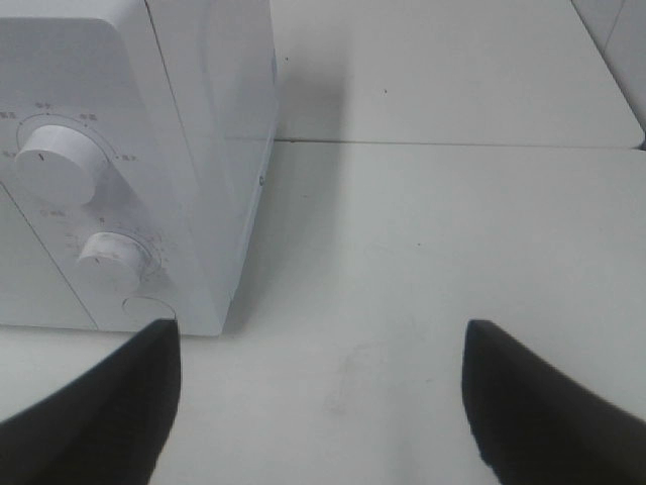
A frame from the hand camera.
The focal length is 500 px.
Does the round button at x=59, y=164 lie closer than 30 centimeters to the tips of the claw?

Yes.

